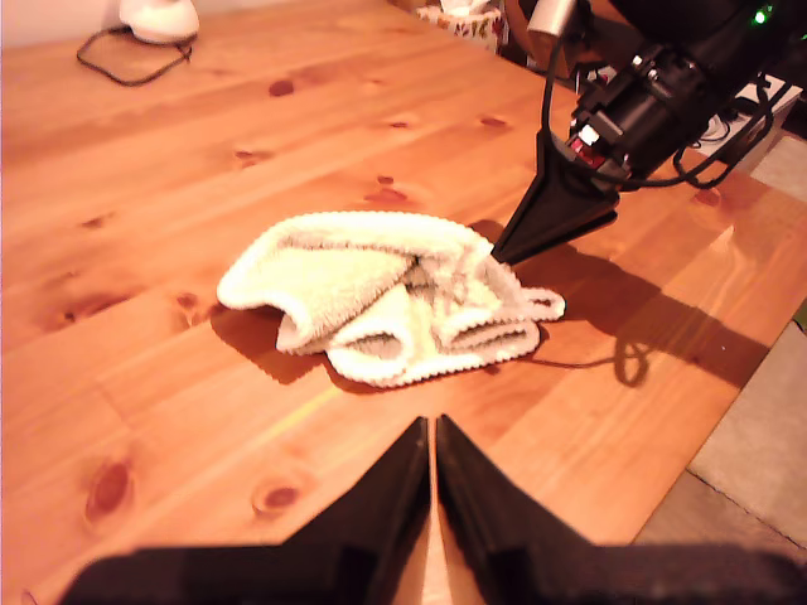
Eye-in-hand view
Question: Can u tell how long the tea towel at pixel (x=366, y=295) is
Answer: 23.3 cm

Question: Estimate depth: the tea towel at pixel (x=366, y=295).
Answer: 37.1 cm

